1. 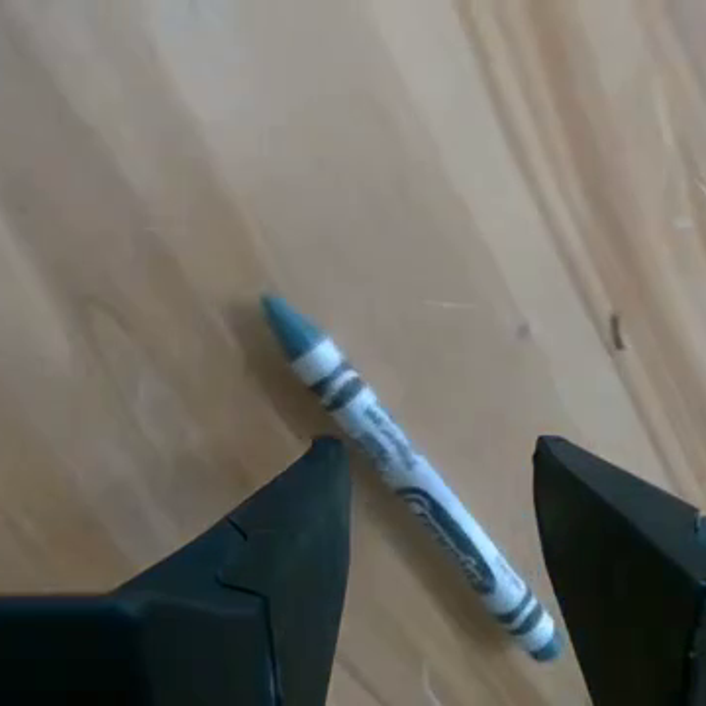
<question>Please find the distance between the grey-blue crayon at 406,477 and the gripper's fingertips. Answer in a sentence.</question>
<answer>The distance separating the grey-blue crayon at 406,477 from the fingertips is 1.6 centimeters.</answer>
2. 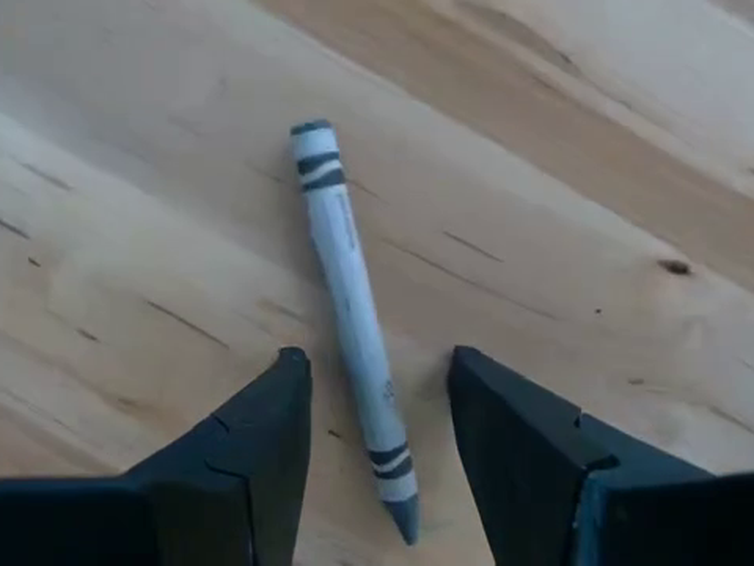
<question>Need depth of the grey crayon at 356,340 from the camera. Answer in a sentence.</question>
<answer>In camera coordinates, the grey crayon at 356,340 has a depth of 10.5 centimeters.</answer>
